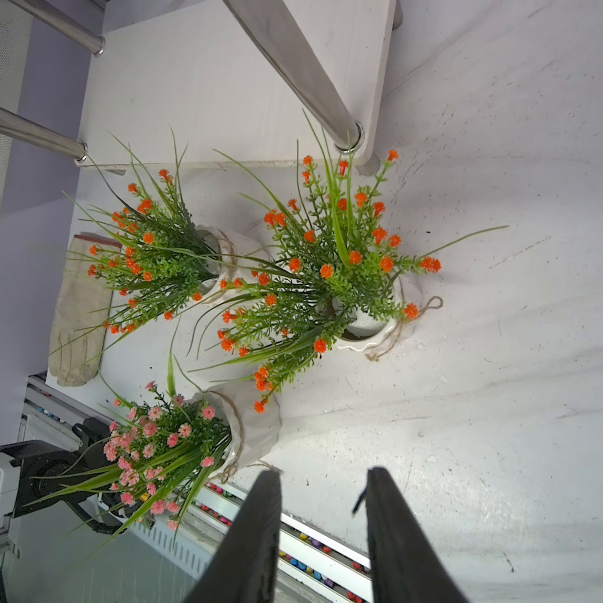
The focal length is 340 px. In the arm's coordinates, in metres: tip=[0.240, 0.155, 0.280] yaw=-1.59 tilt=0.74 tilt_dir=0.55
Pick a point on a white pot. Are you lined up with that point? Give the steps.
White pot: pixel (377, 333)
Where the gripper would land if lowered vertically: (443, 387)
Gap right in the image ≈ -0.041 m
Gap up in the image ≈ 0.047 m
Image right, in the arm's axes = (cos(yaw), sin(yaw)) = (cos(-1.59), sin(-1.59)) = (-0.019, -1.000)
Image up, in the arm's axes = (-sin(yaw), cos(yaw)) = (1.000, -0.019)
Move = gap right × image right + gap up × image up = -0.041 × (-0.019, -1.000) + 0.047 × (1.000, -0.019) = (0.048, 0.040) m
Goal = tip + move = (0.240, 0.155) + (0.048, 0.040) = (0.288, 0.195) m
Distance to move = √(0.048² + 0.040²) = 0.062 m
Lined up (within 0.02 m)? 0.062 ≥ 0.02, so no
